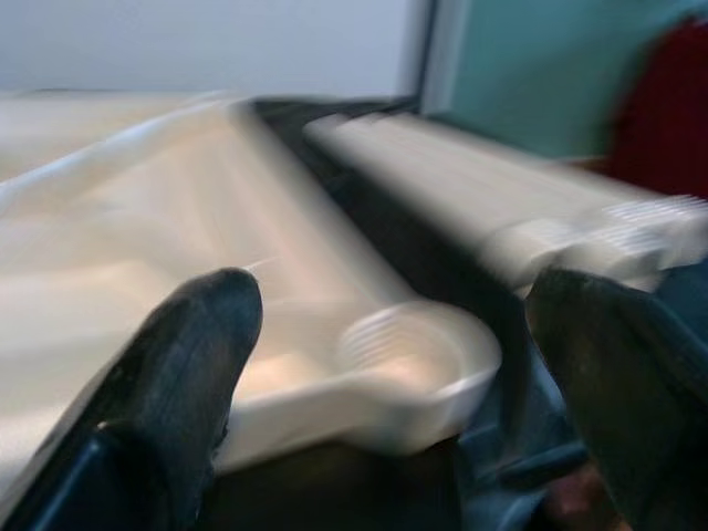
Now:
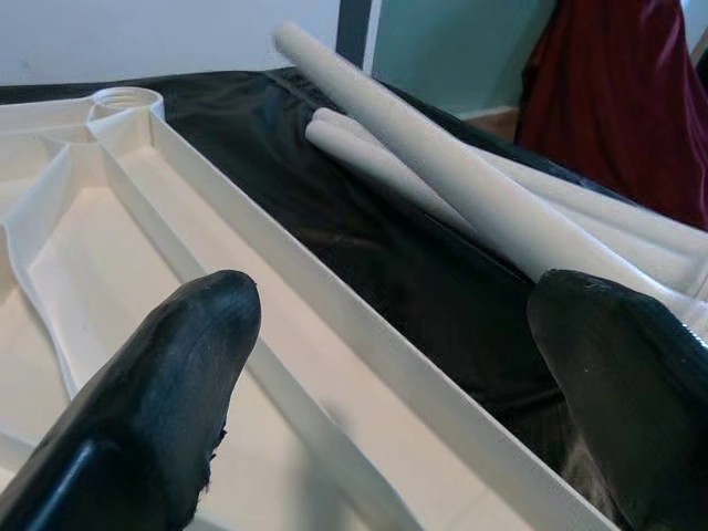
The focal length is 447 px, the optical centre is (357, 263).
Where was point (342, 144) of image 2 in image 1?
[385, 138]
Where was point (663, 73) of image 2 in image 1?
out of view
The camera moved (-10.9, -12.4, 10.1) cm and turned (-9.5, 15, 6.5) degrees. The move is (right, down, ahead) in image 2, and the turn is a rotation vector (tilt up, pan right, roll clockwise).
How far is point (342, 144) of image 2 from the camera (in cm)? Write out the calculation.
Same point in image 1: (385, 138)
Lens distortion: small
Without the rotation = (385, 138) rotated by (9.5, -15, -6.5) degrees = (244, 53)
Shift in x = 244 − 342 = -98 px
Pixels from centre = 244 − 357 = -113 px
Depth = (focal length × move right − pixels from centre × move ahead) ÷ shift = (447 × (-10.9) − (-113) × 10.1) ÷ (-98) = (-4872.3 − (-1141.3)) ÷ (-98) = -3731 ÷ (-98) = 38.1 cm
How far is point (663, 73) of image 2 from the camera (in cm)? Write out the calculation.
Same point in image 1: out of view, so can't triangulate
Estimated depth ≈ 94.4 cm
